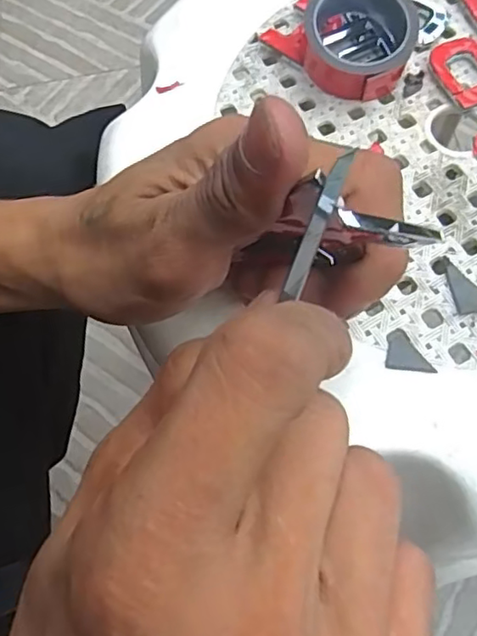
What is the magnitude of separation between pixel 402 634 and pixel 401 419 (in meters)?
0.098

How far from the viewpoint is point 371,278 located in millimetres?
155

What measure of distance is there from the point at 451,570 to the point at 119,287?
189 millimetres

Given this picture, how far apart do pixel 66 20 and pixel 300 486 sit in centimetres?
94.8

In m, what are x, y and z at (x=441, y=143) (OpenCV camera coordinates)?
(0.089, -0.077, 0.255)

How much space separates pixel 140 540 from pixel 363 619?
0.150 ft

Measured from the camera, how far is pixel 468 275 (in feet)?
0.765

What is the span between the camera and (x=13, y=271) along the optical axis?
0.651 feet

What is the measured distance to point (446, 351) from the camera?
224 millimetres

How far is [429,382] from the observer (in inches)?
8.66

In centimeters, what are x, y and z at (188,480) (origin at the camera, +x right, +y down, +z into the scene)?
(-0.8, 2.5, 9.9)

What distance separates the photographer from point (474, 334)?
225 mm

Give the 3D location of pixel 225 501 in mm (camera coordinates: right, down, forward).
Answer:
(-2, 29, 101)

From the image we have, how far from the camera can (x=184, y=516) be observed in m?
0.099

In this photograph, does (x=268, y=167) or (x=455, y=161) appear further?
(x=455, y=161)

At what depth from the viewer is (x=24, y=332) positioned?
0.278 metres

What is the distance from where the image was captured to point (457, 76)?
0.267 m

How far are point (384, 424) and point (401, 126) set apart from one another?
0.131 meters
